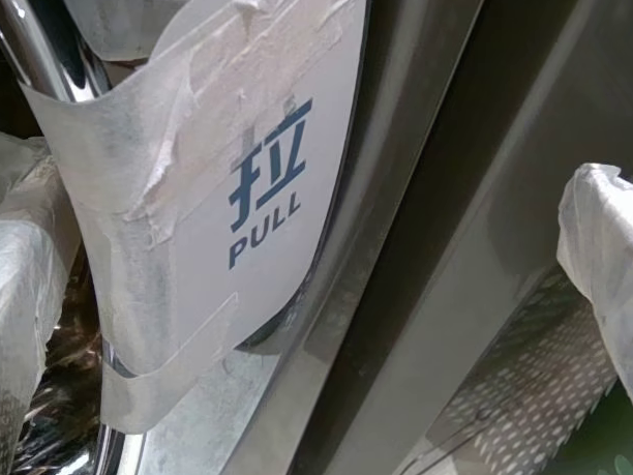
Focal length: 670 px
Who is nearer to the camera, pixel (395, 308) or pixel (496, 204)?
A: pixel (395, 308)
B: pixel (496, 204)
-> B: pixel (496, 204)
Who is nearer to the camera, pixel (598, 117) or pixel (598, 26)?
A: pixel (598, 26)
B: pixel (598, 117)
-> A: pixel (598, 26)
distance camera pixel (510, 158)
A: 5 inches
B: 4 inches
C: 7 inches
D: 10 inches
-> D: 10 inches
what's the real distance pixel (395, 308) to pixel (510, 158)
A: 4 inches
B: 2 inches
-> A: 4 inches
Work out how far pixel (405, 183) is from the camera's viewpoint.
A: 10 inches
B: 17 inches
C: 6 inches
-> A: 10 inches
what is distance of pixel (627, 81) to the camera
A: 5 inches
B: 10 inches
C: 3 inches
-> B: 10 inches
